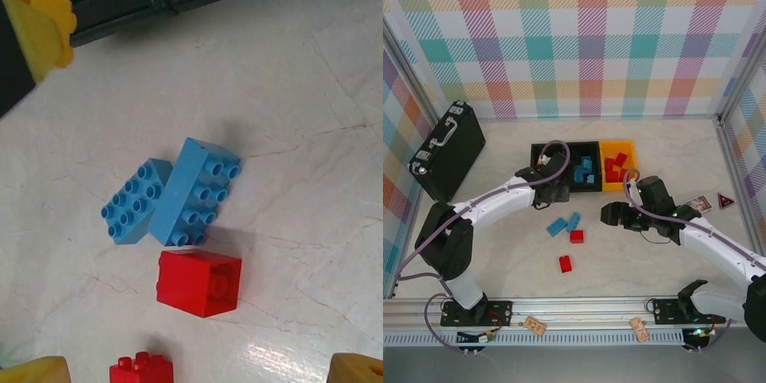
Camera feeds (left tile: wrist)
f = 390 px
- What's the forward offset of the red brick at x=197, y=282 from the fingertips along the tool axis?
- Roughly 114 mm.
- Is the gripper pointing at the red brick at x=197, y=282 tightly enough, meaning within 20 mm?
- No.
